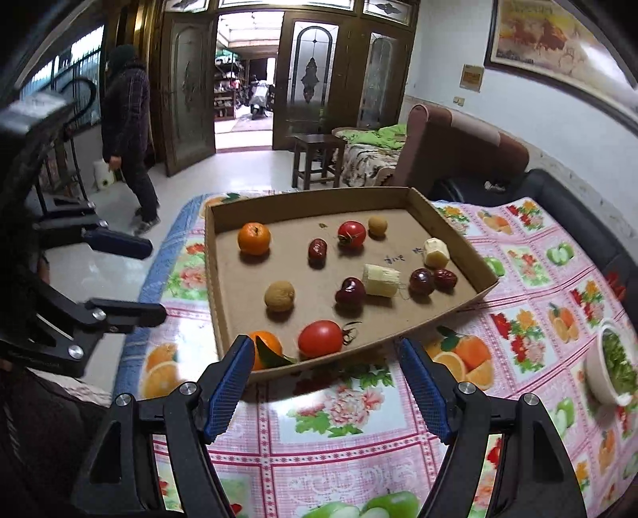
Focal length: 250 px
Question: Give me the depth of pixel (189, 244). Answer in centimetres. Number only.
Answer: 26.3

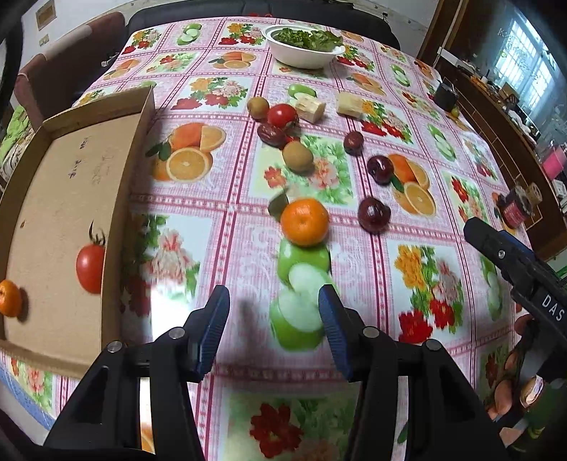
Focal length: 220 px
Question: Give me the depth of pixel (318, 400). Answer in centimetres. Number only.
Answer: 11.4

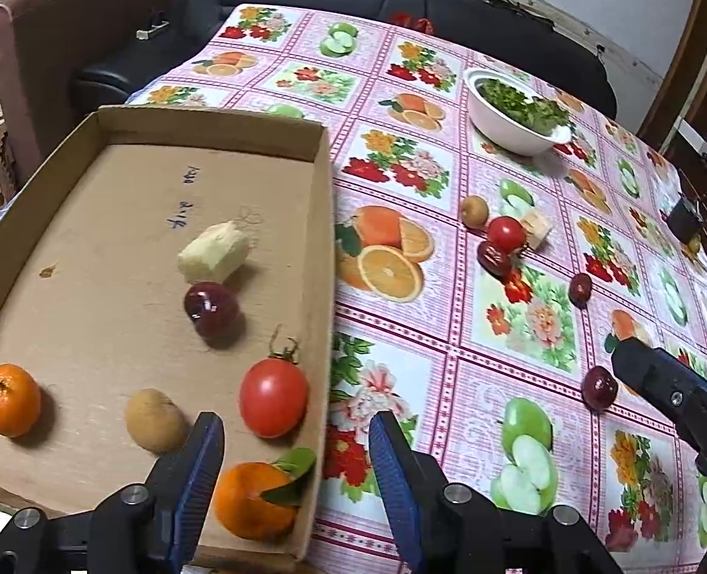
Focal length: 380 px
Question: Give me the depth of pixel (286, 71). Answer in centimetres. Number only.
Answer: 42.4

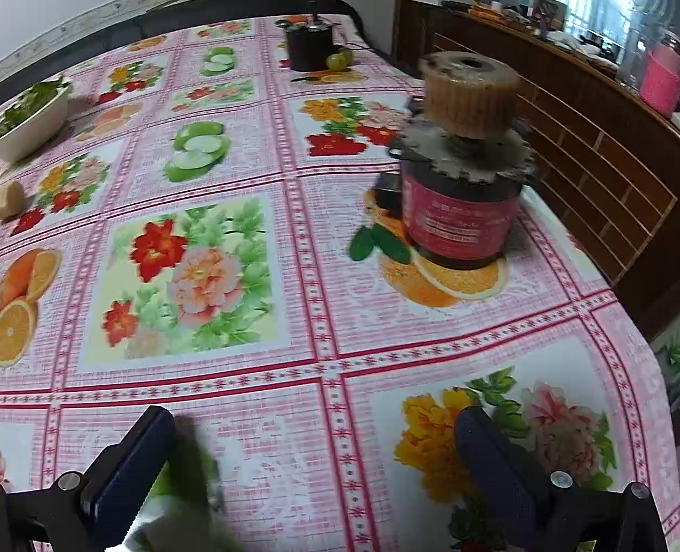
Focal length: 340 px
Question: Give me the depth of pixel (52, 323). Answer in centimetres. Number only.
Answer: 12.3

